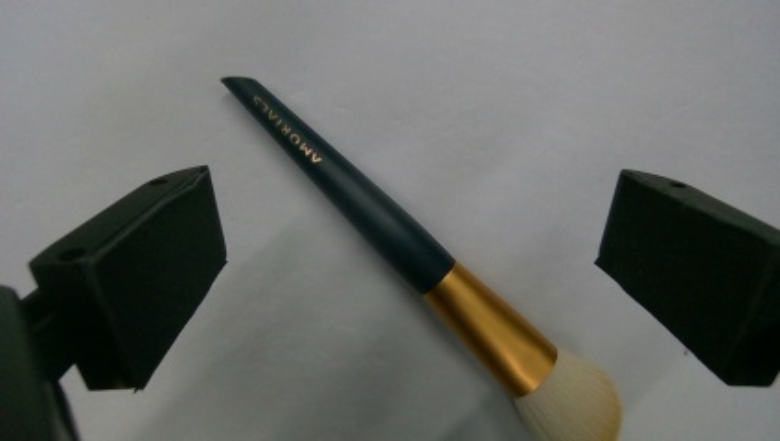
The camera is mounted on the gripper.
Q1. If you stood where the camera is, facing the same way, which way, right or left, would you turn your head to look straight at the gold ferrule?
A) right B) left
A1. A)

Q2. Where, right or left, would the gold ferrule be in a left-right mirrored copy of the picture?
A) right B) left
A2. B)

